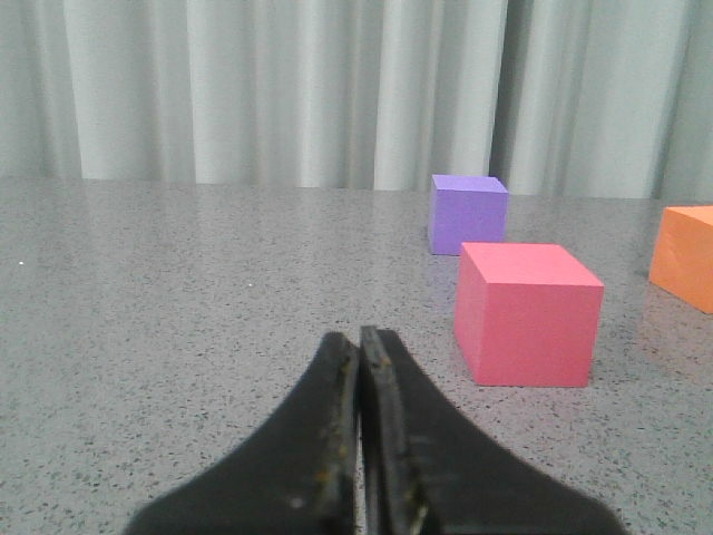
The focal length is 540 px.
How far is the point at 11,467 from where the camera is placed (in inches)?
8.83

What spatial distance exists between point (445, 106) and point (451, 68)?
45 millimetres

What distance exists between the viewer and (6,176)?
27.23 inches

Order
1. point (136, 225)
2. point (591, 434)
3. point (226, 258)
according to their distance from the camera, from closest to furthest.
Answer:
point (591, 434) → point (226, 258) → point (136, 225)

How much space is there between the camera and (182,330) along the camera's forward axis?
0.34 metres

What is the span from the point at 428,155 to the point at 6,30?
534mm

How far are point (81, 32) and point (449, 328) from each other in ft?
1.84

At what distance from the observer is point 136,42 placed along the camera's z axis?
673 millimetres

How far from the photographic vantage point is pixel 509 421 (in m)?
0.26

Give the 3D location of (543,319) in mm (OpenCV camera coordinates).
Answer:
(94, 39, 278)

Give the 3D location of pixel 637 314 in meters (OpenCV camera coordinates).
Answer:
(0.193, 0.050, 0.380)

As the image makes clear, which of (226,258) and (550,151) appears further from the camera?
(550,151)

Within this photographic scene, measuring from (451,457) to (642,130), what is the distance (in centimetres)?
72.1

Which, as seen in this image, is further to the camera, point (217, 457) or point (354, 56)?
point (354, 56)

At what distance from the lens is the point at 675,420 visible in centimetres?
26.9

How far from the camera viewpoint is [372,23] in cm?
66.4

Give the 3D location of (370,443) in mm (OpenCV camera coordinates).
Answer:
(2, 37, 101)

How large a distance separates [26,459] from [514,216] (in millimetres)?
501

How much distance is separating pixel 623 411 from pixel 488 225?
221 millimetres

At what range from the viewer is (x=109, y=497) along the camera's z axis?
8.33 inches

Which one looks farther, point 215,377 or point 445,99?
point 445,99

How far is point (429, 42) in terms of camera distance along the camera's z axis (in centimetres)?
66.7

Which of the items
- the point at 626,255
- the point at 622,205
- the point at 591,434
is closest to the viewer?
the point at 591,434
